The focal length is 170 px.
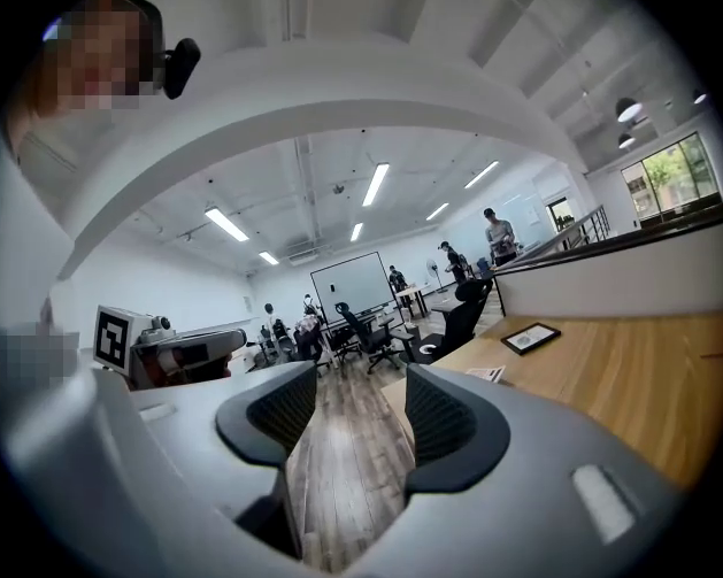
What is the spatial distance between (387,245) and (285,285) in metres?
3.86

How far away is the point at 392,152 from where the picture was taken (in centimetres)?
318.1

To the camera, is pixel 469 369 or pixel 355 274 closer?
pixel 469 369

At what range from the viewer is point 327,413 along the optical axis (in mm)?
1807

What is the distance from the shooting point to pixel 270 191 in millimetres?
2966

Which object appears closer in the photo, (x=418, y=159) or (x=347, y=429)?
(x=347, y=429)

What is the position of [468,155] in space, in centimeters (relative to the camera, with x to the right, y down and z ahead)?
(298.7, -371.1, 366.4)

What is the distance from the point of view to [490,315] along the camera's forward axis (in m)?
2.85

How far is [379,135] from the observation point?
2.64 metres

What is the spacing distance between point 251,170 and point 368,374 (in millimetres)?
3863

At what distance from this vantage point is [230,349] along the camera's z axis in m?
0.17

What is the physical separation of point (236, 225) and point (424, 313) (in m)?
4.96

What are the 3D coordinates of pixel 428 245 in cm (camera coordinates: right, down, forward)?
(252.3, -165.0, 622.0)

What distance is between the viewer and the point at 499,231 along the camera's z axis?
2654mm

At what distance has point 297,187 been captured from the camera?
318.6 centimetres

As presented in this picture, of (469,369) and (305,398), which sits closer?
(305,398)

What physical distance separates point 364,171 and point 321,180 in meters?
1.04

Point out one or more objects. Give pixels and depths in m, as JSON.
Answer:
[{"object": "calculator", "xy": [485, 372], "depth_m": 0.466}]
